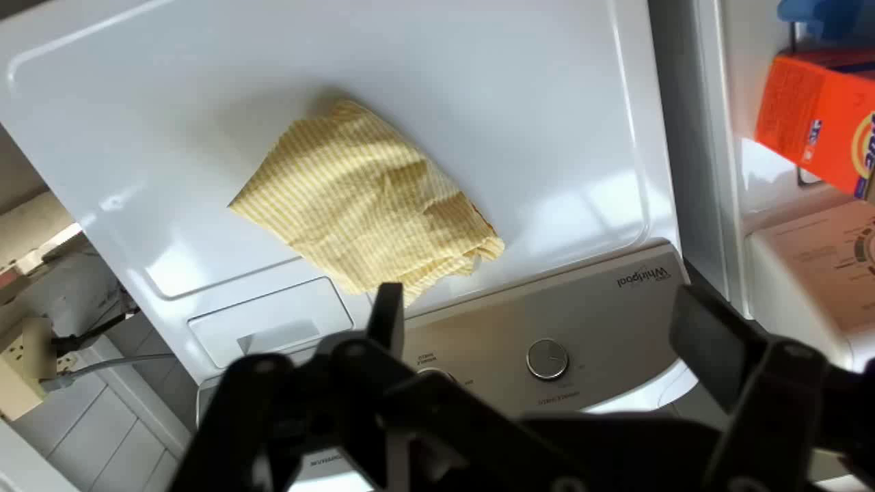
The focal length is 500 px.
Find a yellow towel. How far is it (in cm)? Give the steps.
Pixel: (347, 192)
Edge pixels: (277, 143), (452, 273)
Size in pixels = √((452 − 277)² + (273 − 143)²) = 218 px
True size ≈ 23.8 cm
Depth = focal length × true size ÷ size in pixels = 500 × 23.8 ÷ 218 = 54.6 cm
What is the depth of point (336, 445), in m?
0.117
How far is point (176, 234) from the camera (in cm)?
64.7
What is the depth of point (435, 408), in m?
0.089
